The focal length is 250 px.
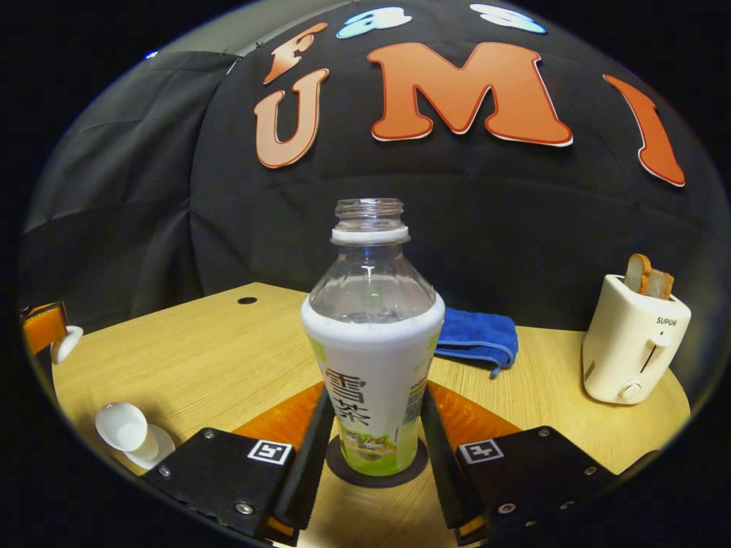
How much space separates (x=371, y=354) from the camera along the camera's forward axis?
72 millimetres

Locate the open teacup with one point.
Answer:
[122,426]

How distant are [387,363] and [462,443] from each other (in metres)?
0.052

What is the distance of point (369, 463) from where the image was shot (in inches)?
4.23

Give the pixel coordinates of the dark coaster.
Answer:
(410, 473)

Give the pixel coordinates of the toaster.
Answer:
(631, 342)

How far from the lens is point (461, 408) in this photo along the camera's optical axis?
9.6 centimetres

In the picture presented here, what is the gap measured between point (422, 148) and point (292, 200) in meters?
0.304

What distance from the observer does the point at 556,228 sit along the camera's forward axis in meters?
0.269

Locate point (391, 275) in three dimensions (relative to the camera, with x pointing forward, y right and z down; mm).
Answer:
(85, 9, 0)

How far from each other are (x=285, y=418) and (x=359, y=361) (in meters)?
0.060

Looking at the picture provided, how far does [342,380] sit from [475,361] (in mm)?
286

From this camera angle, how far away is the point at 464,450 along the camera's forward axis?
58 mm

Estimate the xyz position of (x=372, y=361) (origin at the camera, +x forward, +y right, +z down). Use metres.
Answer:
(0.073, 0.002, 0.032)

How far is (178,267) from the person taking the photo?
665mm

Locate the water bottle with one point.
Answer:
[372,358]

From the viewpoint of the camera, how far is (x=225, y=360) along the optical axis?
11.90 inches

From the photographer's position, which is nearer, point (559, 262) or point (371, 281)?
point (371, 281)

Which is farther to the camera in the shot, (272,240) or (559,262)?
(272,240)

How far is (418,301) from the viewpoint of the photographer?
82 mm

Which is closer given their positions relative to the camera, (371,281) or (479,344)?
(371,281)
